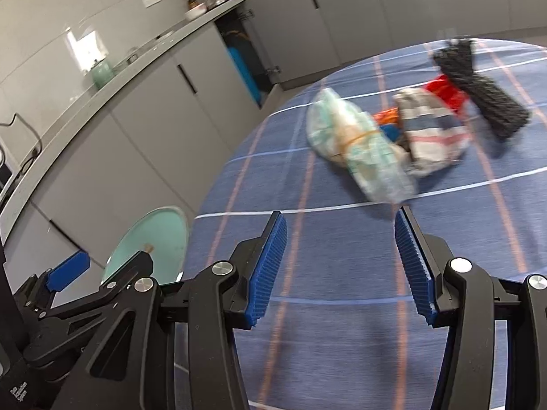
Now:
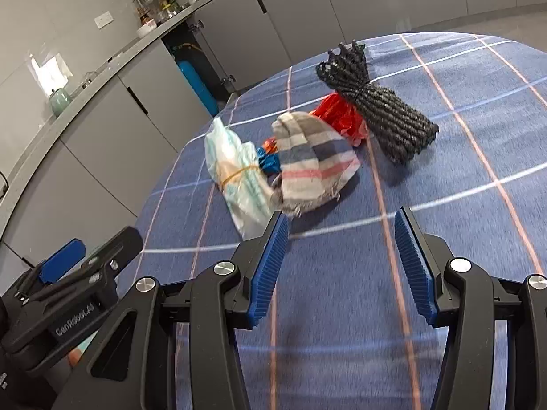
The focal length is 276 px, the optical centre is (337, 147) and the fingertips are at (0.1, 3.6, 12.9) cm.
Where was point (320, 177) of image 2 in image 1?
[444, 143]
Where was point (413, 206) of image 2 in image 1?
[513, 174]
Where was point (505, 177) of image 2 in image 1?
out of view
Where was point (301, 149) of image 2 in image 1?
[426, 119]
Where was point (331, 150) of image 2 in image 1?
[449, 123]
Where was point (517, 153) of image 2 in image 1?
out of view
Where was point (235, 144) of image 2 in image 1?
[353, 112]
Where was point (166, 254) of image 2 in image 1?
[259, 216]
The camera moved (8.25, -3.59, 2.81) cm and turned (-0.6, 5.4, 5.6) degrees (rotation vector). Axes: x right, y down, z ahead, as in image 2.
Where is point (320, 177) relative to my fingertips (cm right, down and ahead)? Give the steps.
Match in image 1: (444, 143)
Lens distortion: small
With the camera's turn undone = (444, 143) rotated by (0.6, -5.4, -5.6) degrees = (414, 131)
Parallax in x = 414 − 320 = 94 px
Pixels from centre = 414 − 337 = 77 px
Depth = (focal length × move right − pixels from centre × move ahead) ÷ parallax = (276 × 8.25 − 77 × 2.81) ÷ 94 = (2277 − 216.37) ÷ 94 = 2060.63 ÷ 94 = 21.9 cm
Right of the camera = (x − centre x) × depth ÷ focal length = (320 − 337) × 21.9 ÷ 276 = -1.3 cm
Down from the camera = (y − centre y) × depth ÷ focal length = (177 − 147) × 21.9 ÷ 276 = 2.4 cm
Offset = (right, down, depth) − fingertips = (-1.3, 2.4, 21.9) − (0.1, 3.6, 12.9) = (-1.4, -1.2, 9.0) cm
If I closed now, would that point be between the fingertips? no
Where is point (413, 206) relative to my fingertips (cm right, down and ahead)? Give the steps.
Match in image 1: (513, 174)
Lens distortion: too large to triangulate
Depth by eye ≈ 19.4 cm
Right of the camera ≈ 5.6 cm
Down from the camera ≈ 4.4 cm
Offset = (right, down, depth) − fingertips = (5.6, 4.4, 19.4) − (0.1, 3.6, 12.9) = (5.5, 0.8, 6.5) cm
If I closed now, would that point be between the fingertips? no
